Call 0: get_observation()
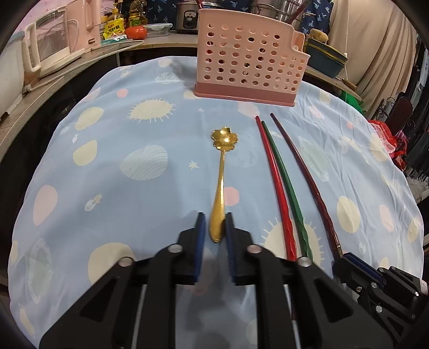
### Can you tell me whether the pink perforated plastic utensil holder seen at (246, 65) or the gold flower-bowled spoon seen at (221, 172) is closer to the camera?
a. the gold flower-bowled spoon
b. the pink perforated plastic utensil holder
a

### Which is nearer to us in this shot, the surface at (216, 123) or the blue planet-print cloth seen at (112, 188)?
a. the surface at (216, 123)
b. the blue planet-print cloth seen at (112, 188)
b

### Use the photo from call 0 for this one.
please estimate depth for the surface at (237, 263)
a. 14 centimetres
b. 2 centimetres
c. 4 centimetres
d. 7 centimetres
d

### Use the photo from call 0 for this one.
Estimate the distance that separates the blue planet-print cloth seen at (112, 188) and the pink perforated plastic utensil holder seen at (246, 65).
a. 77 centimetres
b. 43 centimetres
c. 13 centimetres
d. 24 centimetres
d

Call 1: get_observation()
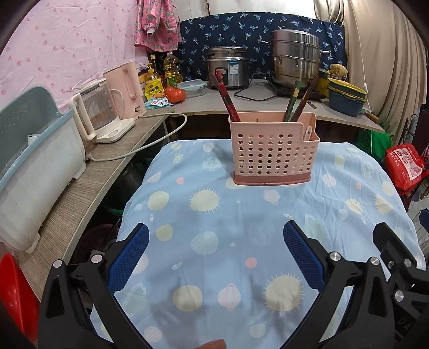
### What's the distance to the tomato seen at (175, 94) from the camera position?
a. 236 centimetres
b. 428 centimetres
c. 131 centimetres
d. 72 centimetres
d

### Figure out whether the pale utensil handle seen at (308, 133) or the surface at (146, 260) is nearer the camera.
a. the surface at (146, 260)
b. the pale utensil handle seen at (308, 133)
a

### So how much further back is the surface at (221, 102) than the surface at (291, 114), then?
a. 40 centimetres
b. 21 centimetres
a

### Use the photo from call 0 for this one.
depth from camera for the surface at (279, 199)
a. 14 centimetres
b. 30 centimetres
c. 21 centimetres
a

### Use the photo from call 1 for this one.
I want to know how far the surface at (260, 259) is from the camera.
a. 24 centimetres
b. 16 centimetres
a

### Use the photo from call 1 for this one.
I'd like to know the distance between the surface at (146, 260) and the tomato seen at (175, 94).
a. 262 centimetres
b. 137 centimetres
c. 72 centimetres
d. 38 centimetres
c

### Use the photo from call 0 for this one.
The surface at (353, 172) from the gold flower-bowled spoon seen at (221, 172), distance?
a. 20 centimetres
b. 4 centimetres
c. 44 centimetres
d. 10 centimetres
a

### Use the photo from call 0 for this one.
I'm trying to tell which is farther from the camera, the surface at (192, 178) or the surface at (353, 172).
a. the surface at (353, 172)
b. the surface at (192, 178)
a

